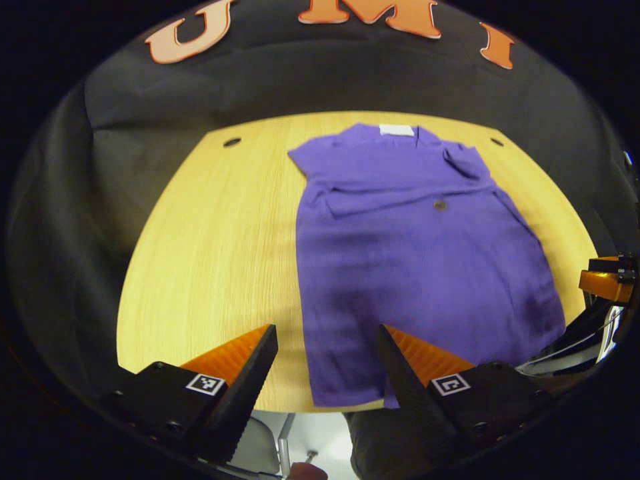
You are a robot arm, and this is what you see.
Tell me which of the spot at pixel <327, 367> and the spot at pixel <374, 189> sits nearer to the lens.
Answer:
spot at pixel <327, 367>
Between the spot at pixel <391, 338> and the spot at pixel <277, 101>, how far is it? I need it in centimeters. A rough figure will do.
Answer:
72
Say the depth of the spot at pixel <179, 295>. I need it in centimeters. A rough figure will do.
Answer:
26
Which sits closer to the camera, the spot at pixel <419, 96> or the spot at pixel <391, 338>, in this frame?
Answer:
spot at pixel <391, 338>
